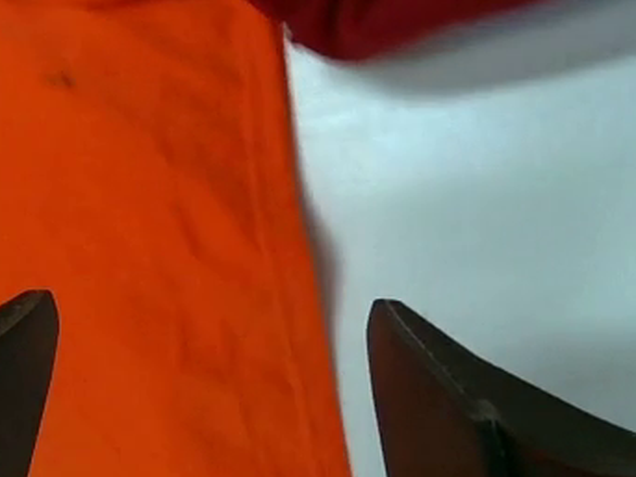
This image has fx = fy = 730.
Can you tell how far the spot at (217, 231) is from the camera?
33.2 cm.
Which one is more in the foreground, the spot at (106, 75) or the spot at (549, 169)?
The spot at (549, 169).
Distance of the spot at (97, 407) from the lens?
35.4 cm.
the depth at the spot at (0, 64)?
36.1 cm.
